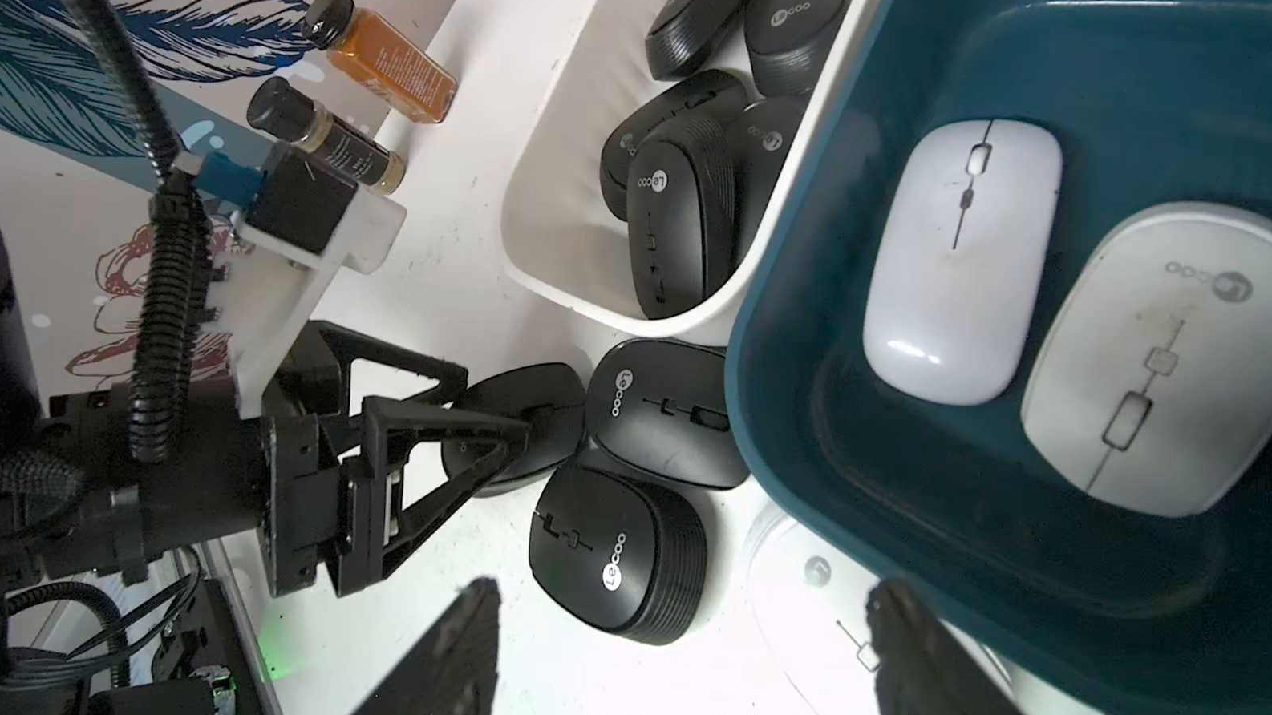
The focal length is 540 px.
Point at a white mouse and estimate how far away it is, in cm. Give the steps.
Location: (970, 218)
Opposite edges: (927, 399), (994, 120)
Size in the image = sqrt((994 - 927)**2 + (399 - 120)**2) = 287 px
True size ~ 10.9 cm
Depth = focal length * true size / size in the image = 540 * 10.9 / 287 = 20.5 cm
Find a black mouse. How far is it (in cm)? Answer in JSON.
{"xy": [799, 1], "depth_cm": 27.3}
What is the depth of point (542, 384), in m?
0.291
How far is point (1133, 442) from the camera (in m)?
0.165
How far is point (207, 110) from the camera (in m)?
0.483
